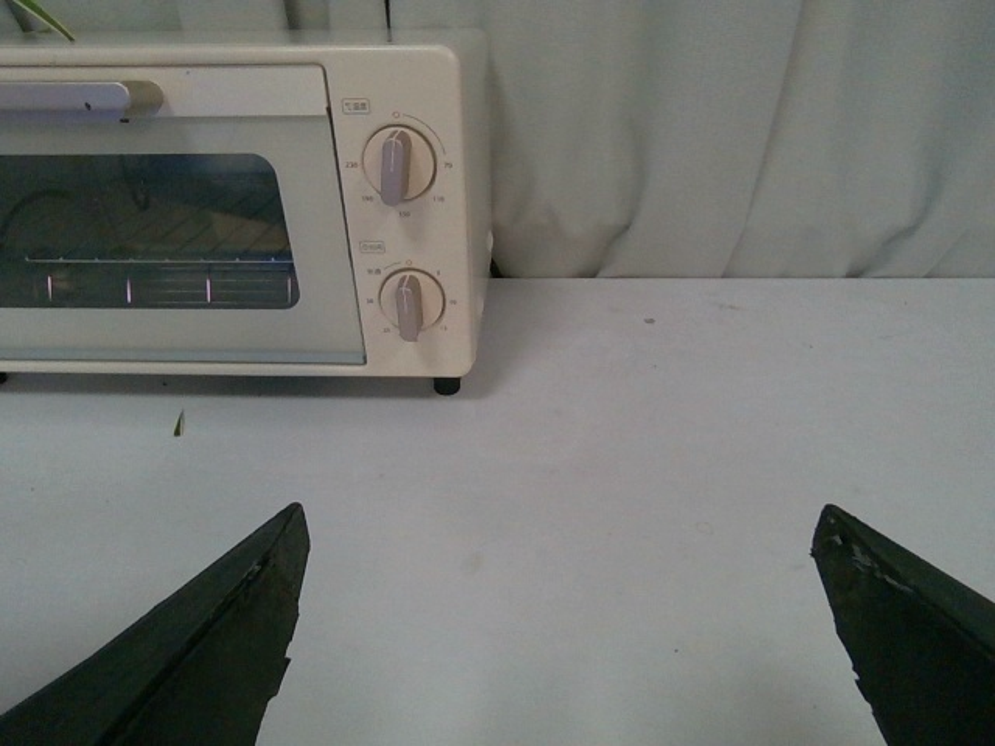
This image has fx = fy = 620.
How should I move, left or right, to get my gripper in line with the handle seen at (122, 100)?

For the handle seen at (122, 100), it's left.

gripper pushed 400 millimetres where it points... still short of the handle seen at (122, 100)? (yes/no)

no

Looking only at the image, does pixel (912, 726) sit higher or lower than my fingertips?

Pixel (912, 726) is lower in the image.

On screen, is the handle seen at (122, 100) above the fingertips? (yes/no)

Yes.

